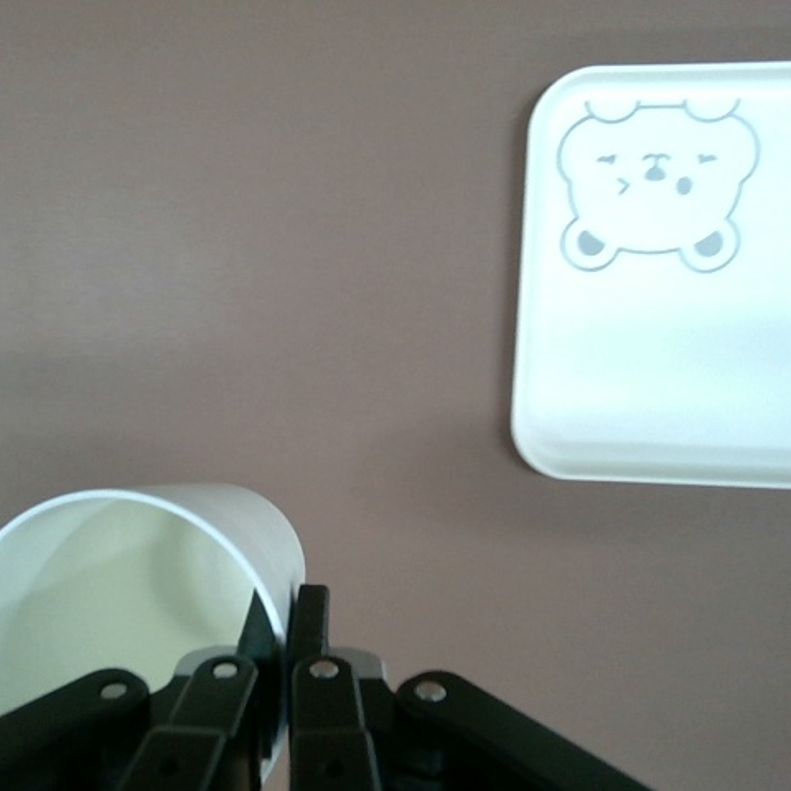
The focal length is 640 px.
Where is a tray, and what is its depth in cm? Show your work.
Location: (684, 330)
Opposite edges: (682, 65), (682, 482)
Apparent span = 482 - 65 = 417 px
True span: about 22.4 cm
Distance from the camera = focal length * true span / apparent span = 640 * 22.4 / 417 = 34.4 cm
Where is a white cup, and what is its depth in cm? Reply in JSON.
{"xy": [106, 577], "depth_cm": 18.6}
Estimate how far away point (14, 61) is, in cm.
37.7
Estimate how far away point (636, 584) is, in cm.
37.8
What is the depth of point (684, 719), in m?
0.386
